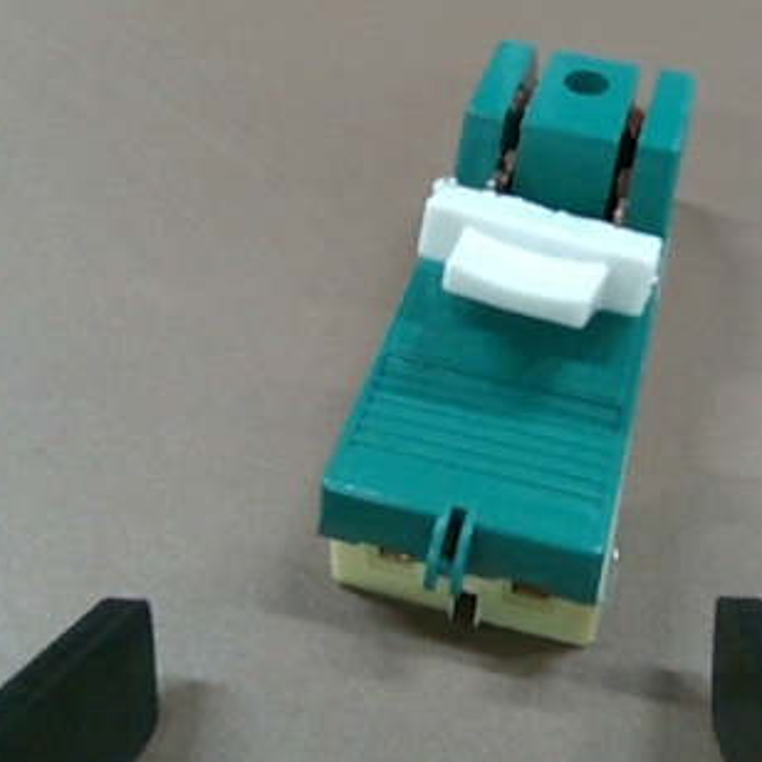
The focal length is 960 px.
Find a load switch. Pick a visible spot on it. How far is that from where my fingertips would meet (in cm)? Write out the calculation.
Where the fingertips would meet: pixel (430, 650), depth ≈ 16.4 cm
Load switch: pixel (518, 404), depth ≈ 15.1 cm
Forward = object depth - fingertip depth = 15.1 - 16.4 = -1.3 cm
Right of the fingertips ≈ 1.5 cm
Down from the fingertips ≈ -4.4 cm
Distance = √(forward² + right² + down²) = √((-1.3)² + 1.5² + (-4.4)²) = 4.8 cm
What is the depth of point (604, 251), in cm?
14.8
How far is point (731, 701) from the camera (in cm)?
13.6
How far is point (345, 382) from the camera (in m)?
0.190
